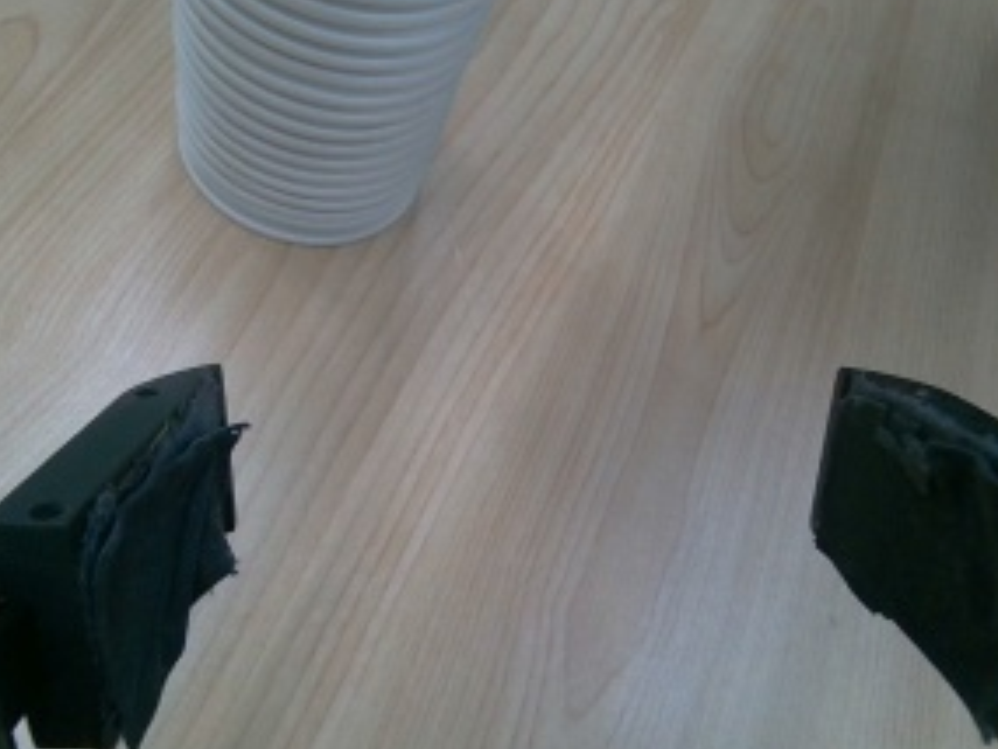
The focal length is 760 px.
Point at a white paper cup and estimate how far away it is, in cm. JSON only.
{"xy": [320, 61], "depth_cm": 15.8}
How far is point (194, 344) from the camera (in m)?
0.19
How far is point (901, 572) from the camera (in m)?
0.07
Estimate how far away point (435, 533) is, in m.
0.19
